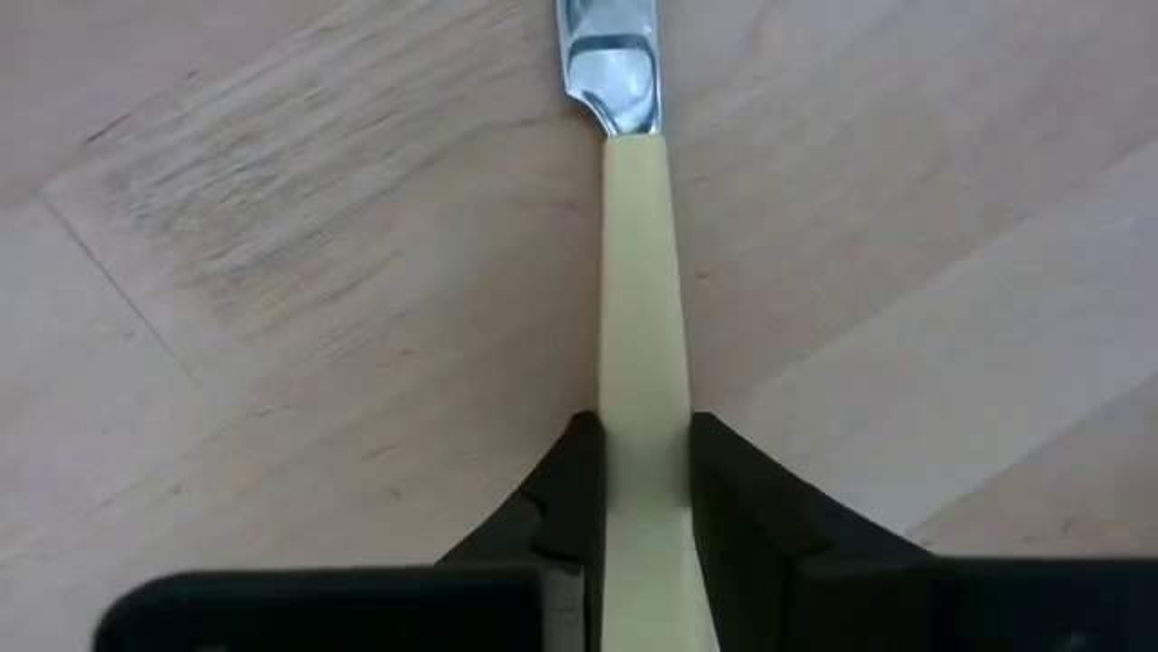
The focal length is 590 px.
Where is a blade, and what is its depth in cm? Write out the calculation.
Pixel: (612, 75)
Edge pixels: (564, 69), (658, 64)
Apparent size = sqrt((658 - 564)^2 + (69 - 64)^2) = 94 px
Physical size: about 1.4 cm
Distance from the camera = focal length * physical size / apparent size = 590 * 1.4 / 94 = 8.8 cm
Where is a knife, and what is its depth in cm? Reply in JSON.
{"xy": [634, 272], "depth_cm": 9.3}
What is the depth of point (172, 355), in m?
0.09
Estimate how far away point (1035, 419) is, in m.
0.11
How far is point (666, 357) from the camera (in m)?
0.10
